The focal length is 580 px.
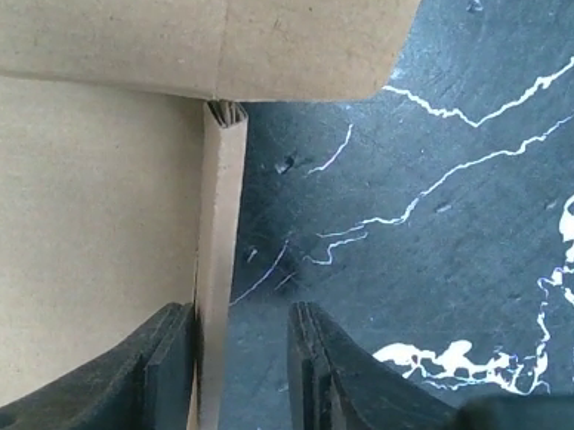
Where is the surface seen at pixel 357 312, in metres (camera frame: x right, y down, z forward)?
(0.020, 0.028, 0.164)

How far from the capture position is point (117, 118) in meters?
0.132

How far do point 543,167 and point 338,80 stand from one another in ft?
0.239

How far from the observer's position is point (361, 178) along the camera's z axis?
0.489ft

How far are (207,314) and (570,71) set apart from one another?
0.343 feet

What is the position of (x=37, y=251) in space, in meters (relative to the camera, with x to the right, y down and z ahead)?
(-0.062, 0.009, 0.141)

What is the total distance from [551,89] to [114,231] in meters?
0.113

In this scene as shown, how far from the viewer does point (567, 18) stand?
0.458 feet

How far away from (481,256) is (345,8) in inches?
3.40

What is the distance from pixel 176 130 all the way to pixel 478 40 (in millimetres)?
74

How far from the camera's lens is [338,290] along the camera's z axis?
161 mm

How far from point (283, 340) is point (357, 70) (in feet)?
0.279

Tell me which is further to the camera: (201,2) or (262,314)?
(262,314)

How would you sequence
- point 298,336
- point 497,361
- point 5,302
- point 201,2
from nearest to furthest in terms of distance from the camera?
point 201,2
point 298,336
point 5,302
point 497,361

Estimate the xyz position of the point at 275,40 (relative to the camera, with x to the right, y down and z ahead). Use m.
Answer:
(-0.002, -0.031, 0.105)

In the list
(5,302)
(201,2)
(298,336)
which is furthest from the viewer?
(5,302)

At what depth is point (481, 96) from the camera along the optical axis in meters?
0.144

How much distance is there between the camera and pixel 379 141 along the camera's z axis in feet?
0.478

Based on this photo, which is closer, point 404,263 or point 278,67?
point 278,67

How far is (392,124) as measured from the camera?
14.5 cm

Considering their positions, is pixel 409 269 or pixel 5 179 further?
pixel 409 269

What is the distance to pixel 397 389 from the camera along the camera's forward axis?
0.085 m

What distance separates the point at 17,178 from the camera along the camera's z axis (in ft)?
0.437
